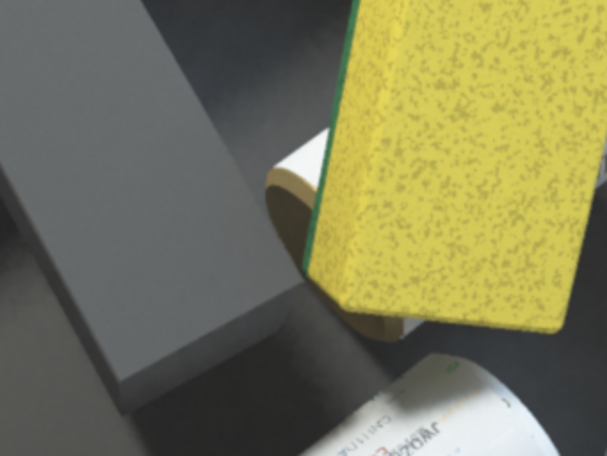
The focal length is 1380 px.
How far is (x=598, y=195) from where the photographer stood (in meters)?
0.538

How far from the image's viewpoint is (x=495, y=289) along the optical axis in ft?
1.364

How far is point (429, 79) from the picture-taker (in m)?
0.394

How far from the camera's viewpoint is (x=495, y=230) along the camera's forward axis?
0.411m

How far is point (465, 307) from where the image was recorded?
0.414 metres

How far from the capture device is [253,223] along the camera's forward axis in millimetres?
411

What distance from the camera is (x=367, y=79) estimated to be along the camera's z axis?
0.404 meters
